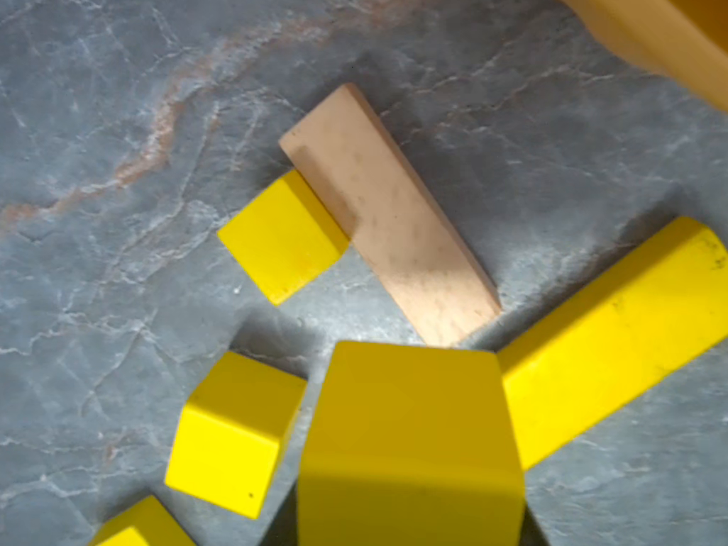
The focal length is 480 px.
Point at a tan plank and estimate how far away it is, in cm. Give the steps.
Pixel: (389, 220)
Endpoints: (313, 108), (473, 332)
Apparent size = √((473 − 313)² + (332 − 108)²) = 275 px
Physical size ≈ 7.5 cm
Depth = focal length × physical size / apparent size = 480 × 7.5 / 275 = 13.1 cm
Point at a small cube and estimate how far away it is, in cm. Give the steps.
Pixel: (281, 235)
Endpoints: (244, 270), (324, 207)
Apparent size = √((324 − 244)² + (270 − 207)²) = 102 px
Physical size ≈ 2.7 cm
Depth = focal length × physical size / apparent size = 480 × 2.7 / 102 = 12.7 cm
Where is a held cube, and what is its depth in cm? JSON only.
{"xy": [410, 449], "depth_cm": 6.9}
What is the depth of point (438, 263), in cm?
13.6
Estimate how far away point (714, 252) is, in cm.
12.9
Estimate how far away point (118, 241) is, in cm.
15.8
